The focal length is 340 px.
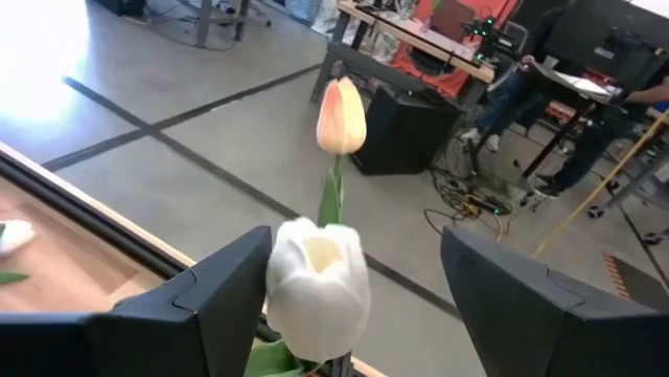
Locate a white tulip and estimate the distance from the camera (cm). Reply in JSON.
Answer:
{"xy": [319, 278], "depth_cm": 9.5}

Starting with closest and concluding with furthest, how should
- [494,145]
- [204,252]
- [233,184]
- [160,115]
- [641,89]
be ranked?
[204,252], [233,184], [160,115], [641,89], [494,145]

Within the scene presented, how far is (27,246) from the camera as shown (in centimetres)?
37.6

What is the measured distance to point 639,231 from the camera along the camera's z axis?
132.30 inches

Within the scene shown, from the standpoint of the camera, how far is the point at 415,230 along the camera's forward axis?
2.113 meters

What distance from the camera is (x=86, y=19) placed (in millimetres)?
2597

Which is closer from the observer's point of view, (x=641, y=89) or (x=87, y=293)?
(x=87, y=293)

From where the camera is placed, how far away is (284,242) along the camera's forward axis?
10.0 centimetres

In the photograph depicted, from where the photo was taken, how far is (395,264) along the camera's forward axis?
182.2 cm

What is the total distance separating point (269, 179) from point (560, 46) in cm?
228.7

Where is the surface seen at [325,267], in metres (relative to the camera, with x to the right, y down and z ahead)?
(-0.002, 0.024, 0.099)

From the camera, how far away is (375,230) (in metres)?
1.974

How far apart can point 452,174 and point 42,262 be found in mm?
2861

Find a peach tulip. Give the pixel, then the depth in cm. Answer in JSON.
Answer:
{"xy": [341, 115], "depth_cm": 21.4}

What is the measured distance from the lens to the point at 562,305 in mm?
61

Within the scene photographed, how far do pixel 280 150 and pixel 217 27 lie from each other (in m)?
2.006

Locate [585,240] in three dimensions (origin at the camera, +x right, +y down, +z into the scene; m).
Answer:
(2.151, 0.468, 2.852)

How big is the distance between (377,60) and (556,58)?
131.1cm

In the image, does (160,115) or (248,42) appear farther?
(248,42)
